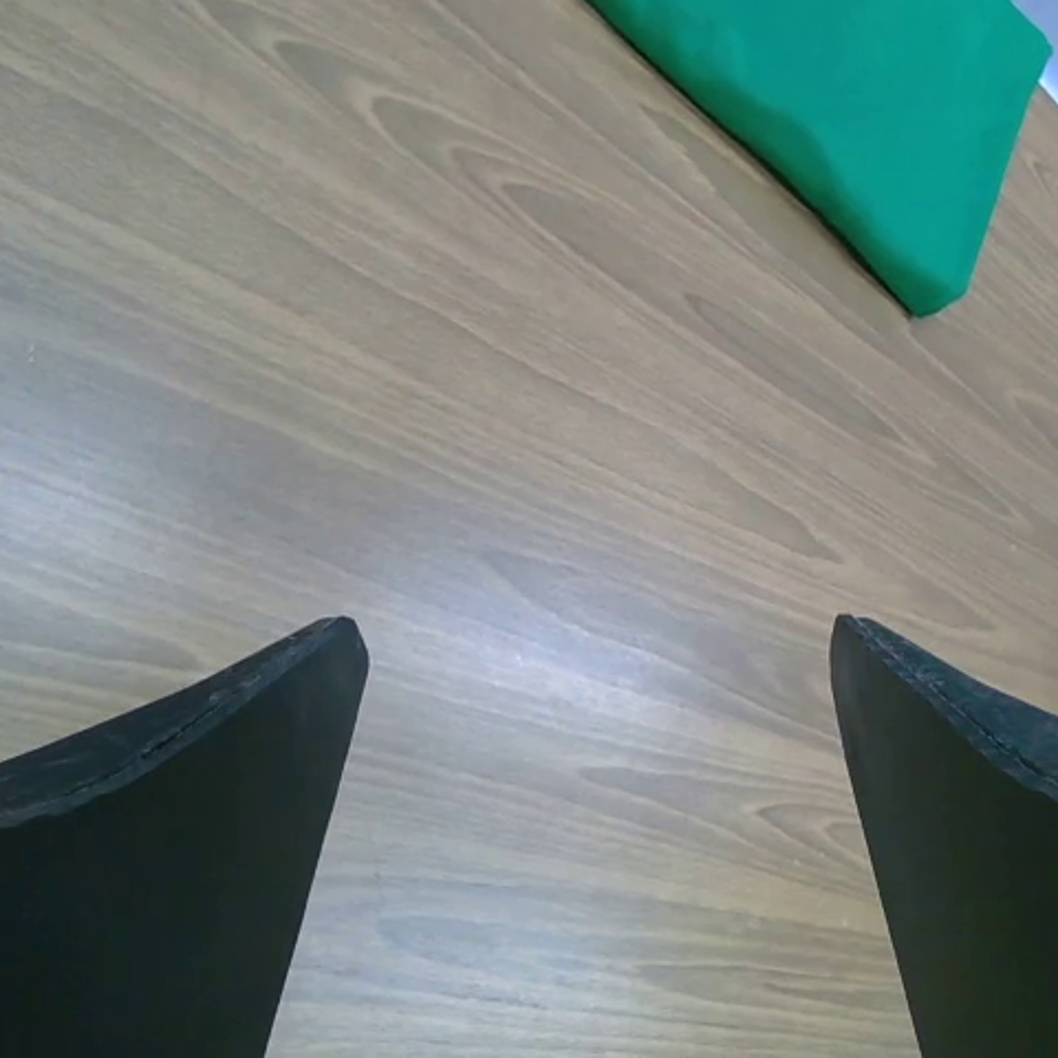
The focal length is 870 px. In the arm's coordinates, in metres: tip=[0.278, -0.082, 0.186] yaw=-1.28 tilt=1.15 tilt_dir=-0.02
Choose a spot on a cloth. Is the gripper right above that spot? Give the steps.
Cloth: at (880, 104)
Spot straight below the gripper: (326, 660)
Offset right in the picture ≈ 0.251 m
Offset up in the picture ≈ 0.282 m
Picture right, in the arm's axes = (cos(yaw), sin(yaw)) = (cos(-1.28), sin(-1.28)) = (0.287, -0.958)
Picture up, in the arm's axes = (-sin(yaw), cos(yaw)) = (0.958, 0.287)
Move = offset right · picture right + offset up · picture up = 0.251 · (0.287, -0.958) + 0.282 · (0.958, 0.287) = (0.342, -0.160) m
Goal = tip + move = (0.278, -0.082) + (0.342, -0.160) = (0.620, -0.242) m
Length of the move = √(0.342² + (-0.160)²) = 0.378 m
Lined up (within 0.02 m)? 0.378 ≥ 0.02, so no
